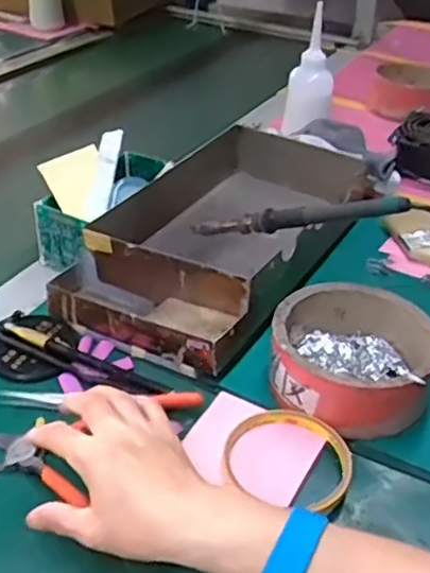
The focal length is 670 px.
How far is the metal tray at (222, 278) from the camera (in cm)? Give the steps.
Opposite edges: (293, 140), (117, 345)
Actual span parallel to the image plane ≈ 26.0 cm
Apparent span = √((293 − 117)² + (345 − 140)²) = 270 px
Distance from the camera = focal length × actual span / apparent span = 670 × 26.0 / 270 = 64.5 cm
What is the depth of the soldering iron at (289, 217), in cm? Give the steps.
Opposite edges: (192, 228), (411, 206)
Actual span parallel to the image plane ≈ 19.1 cm
Apparent span = √((411 − 192)² + (228 − 206)²) = 220 px
Distance from the camera = focal length × actual span / apparent span = 670 × 19.1 / 220 = 58.2 cm
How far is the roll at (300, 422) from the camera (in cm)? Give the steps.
Opposite edges: (227, 439), (353, 474)
Actual span parallel to the image plane ≈ 8.9 cm
Apparent span = √((353 − 227)² + (474 − 439)²) = 131 px
Distance from the camera = focal length × actual span / apparent span = 670 × 8.9 / 131 = 45.5 cm
